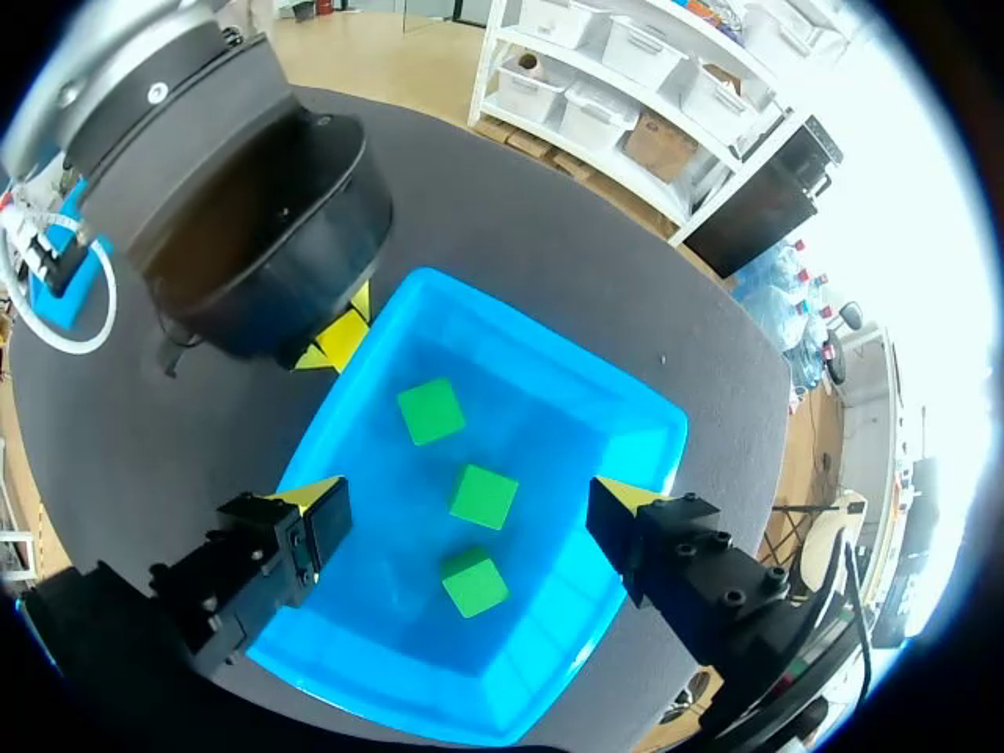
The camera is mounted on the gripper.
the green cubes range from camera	6.8 in
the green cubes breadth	1.1 in
